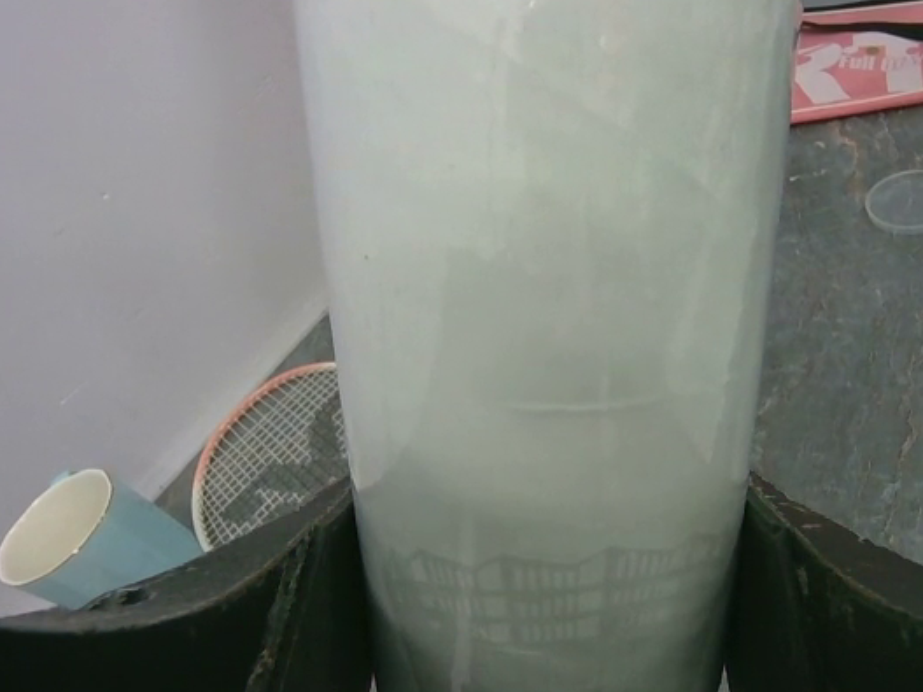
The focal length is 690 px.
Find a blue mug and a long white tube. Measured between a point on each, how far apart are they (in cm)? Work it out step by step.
Blue mug: pixel (90, 538), depth ≈ 41.7 cm
Long white tube: pixel (549, 135), depth ≈ 7.4 cm
Offset in the image plane ≈ 31.4 cm
Depth offset = 41.7 - 7.4 = 34.3 cm
Total distance = √(offset in the image plane² + depth offset²) = √(31.4² + 34.3²) = 46.5 cm
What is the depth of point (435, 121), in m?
0.075
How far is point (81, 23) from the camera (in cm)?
50.1
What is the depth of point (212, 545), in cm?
52.6
